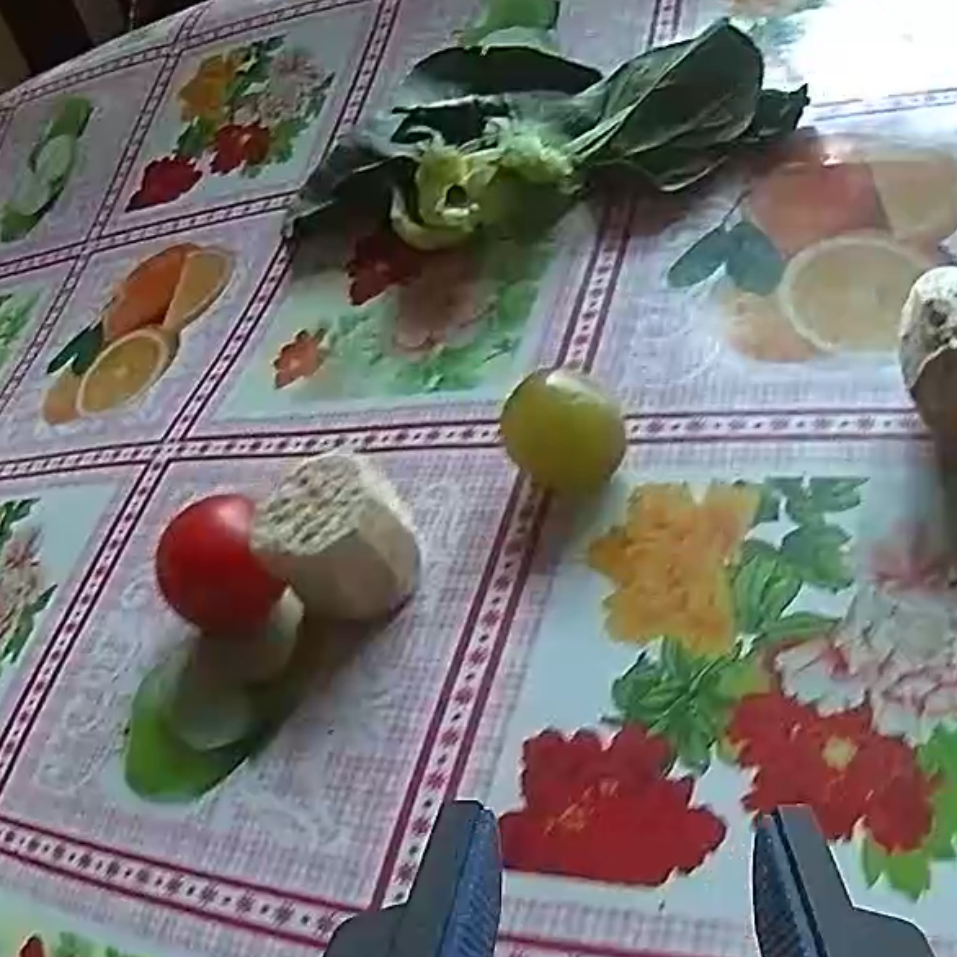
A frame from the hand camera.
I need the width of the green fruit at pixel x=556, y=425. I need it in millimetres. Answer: 28 millimetres
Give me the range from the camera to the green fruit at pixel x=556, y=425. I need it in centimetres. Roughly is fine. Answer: 21 centimetres
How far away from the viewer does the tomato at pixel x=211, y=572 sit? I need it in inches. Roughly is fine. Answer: 8 inches
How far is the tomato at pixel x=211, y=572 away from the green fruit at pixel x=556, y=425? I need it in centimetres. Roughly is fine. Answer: 8 centimetres
